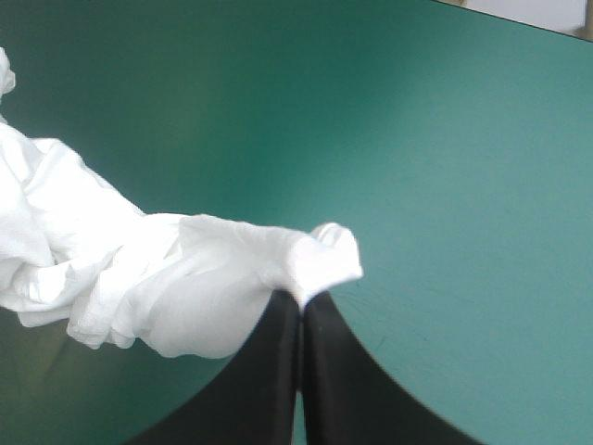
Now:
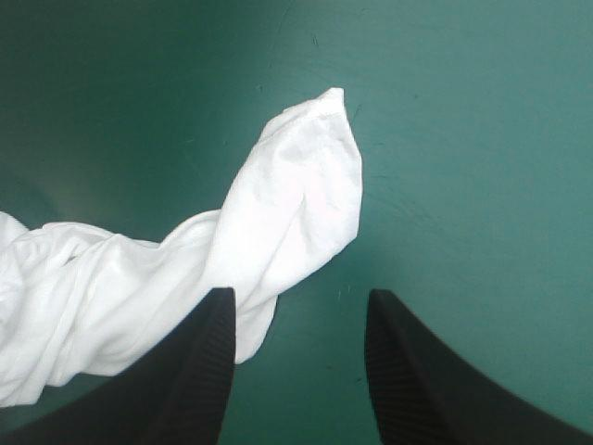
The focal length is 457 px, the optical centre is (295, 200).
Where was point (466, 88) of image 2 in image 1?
[460, 339]
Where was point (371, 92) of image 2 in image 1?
[393, 327]
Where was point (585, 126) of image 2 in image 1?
[544, 385]
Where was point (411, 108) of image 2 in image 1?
[421, 346]
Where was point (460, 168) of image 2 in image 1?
[453, 399]
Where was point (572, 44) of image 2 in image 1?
[536, 323]
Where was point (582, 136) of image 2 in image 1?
[542, 392]
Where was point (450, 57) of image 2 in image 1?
[451, 314]
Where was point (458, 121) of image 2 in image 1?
[453, 362]
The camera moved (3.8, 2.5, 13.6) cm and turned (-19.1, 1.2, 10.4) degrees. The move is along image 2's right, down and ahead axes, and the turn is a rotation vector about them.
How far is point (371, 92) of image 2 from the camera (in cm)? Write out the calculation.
In image 1: (393, 327)
Lens distortion: small
With the camera's turn undone = (393, 327) rotated by (19.1, -1.2, -10.4) degrees = (387, 154)
Disparity in y = 154 - 92 = 62 px
Pixels from centre = 154 - 200 = -46 px
Depth = (focal length * move down - pixels from centre * move ahead) / disparity = (457 * 2.5 - (-46) * 13.6) / 62 = (1142.5 - (-625.6)) / 62 = 1768.1 / 62 = 28.5 cm
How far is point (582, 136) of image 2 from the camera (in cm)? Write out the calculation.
In image 1: (542, 392)
Lens distortion: small
With the camera's turn undone = (542, 392) rotated by (19.1, -1.2, -10.4) degrees = (530, 187)
Disparity in x = 530 - 582 = -52 px
Pixels from centre = 530 - 295 = 235 px
Depth = (focal length * move right - pixels from centre * move ahead) / disparity = (457 * 3.8 - 235 * 13.6) / (-52) = (1736.6 - 3196) / (-52) = -1459.4 / (-52) = 28.1 cm
